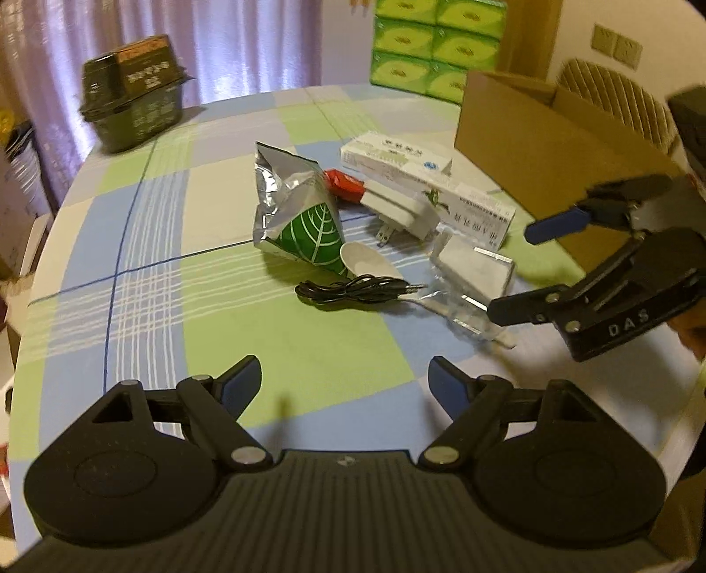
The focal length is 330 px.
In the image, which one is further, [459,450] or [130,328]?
[130,328]

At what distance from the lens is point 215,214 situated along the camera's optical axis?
31.8cm

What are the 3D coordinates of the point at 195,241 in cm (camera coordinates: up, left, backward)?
(3.9, 14.5, -29.2)

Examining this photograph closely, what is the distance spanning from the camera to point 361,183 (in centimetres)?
33.9

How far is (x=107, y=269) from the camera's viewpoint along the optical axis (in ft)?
0.860

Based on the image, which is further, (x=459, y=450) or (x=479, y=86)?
(x=479, y=86)

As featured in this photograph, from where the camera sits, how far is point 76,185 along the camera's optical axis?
0.360 metres

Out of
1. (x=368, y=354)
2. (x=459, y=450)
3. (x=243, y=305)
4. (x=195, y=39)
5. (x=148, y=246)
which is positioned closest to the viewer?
(x=459, y=450)

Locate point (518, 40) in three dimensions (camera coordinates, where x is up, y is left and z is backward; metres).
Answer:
(0.695, -0.495, -0.662)

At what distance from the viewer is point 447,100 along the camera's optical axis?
0.588 metres

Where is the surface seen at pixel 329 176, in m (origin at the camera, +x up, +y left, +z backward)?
(0.110, 0.018, -0.334)

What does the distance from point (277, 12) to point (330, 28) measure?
0.839 feet

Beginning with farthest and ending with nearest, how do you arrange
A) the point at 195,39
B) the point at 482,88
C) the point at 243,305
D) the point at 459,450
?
the point at 195,39 → the point at 482,88 → the point at 243,305 → the point at 459,450

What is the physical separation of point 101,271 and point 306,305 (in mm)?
213

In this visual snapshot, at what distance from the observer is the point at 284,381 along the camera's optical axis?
207mm

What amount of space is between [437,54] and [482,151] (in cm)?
31.3

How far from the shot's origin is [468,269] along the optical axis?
22.6 cm

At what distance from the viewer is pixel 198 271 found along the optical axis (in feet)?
0.878

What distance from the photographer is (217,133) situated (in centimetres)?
44.9

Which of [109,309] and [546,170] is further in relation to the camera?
[546,170]

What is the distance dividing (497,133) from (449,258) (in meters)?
0.236

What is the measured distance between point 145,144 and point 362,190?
0.387m

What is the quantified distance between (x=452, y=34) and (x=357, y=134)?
32.8cm
